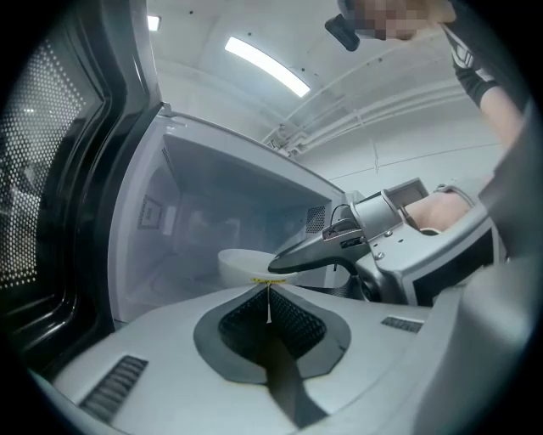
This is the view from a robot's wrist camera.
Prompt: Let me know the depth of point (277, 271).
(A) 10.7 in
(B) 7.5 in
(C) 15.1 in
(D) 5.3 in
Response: (D)

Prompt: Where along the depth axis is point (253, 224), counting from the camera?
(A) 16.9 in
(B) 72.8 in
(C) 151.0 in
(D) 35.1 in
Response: (A)

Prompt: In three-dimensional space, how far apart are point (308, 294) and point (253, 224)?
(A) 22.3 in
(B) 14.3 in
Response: (B)

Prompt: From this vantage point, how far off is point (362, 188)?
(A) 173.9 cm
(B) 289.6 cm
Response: (A)

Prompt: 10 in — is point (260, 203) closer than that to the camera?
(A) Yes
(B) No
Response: (B)

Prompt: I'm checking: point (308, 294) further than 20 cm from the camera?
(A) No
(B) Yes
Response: (A)

